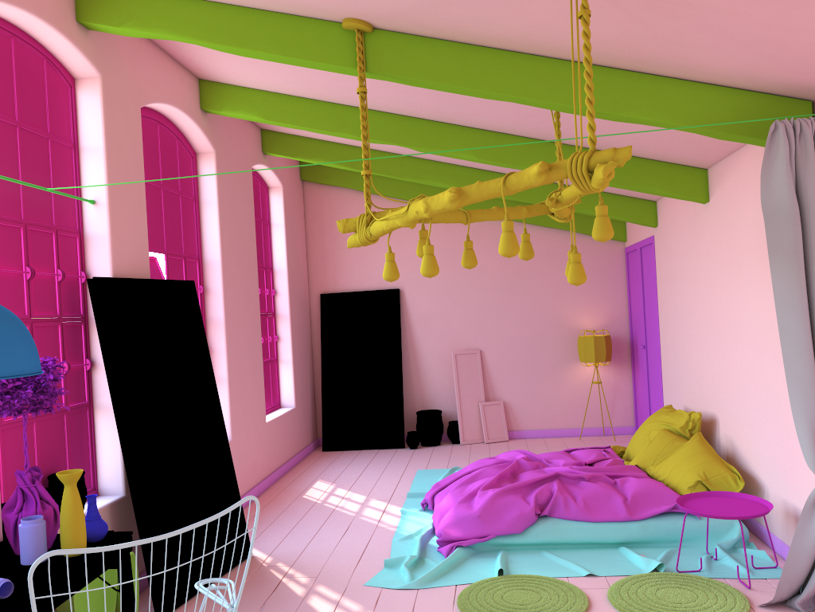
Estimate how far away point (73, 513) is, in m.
3.213
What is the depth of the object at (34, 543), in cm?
321.8
